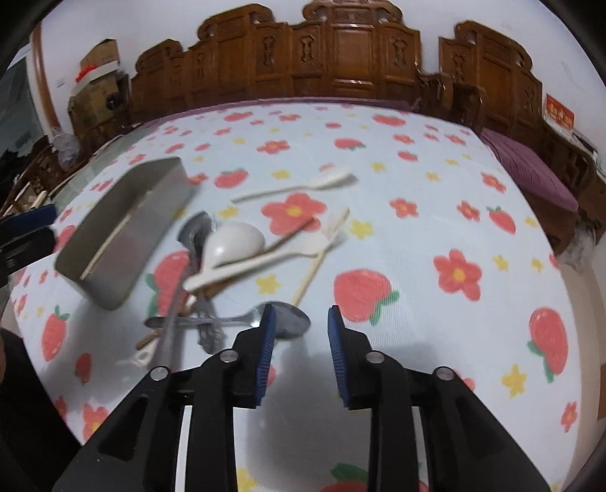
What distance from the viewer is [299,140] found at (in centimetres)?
37.4

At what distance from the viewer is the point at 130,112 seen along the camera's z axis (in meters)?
1.315

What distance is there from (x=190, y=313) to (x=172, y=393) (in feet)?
0.425

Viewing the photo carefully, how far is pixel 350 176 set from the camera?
28.7cm

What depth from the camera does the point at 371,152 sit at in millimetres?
333

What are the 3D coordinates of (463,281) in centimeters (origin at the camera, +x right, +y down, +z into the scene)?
(14.8, 2.4, 17.6)

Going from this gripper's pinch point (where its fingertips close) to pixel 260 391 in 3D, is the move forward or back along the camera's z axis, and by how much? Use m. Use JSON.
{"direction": "back", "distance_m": 0.060}

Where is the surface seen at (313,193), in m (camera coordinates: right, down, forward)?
(0.013, -0.073, 0.269)

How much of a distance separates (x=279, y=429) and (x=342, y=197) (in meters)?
0.235

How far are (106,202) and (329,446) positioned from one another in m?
0.381

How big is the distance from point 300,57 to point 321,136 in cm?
99.8

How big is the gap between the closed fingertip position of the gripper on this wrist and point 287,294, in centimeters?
5.8

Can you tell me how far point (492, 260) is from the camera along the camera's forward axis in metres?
0.186

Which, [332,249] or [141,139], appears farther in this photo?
[141,139]

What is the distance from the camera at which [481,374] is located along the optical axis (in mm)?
122

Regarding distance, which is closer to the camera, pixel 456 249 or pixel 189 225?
pixel 456 249

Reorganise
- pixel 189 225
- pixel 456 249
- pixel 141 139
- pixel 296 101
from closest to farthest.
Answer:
pixel 456 249 < pixel 189 225 < pixel 141 139 < pixel 296 101

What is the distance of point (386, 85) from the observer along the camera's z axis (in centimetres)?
88.8

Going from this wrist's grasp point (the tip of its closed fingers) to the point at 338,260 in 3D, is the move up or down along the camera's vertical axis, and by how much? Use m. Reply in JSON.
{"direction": "up", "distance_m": 0.032}

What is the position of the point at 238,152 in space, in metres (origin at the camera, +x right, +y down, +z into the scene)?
(-0.110, -0.177, 0.365)

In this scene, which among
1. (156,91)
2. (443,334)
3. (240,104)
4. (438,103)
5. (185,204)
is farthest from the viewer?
(156,91)

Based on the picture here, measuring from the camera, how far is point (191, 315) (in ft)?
0.579

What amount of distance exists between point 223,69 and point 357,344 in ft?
5.193

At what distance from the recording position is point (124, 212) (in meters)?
0.279

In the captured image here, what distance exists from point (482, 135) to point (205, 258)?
3.363 ft

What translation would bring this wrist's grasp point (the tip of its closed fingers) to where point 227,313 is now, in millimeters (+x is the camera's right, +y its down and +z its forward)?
(-60, 11, 47)

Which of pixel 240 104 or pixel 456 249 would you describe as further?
pixel 240 104
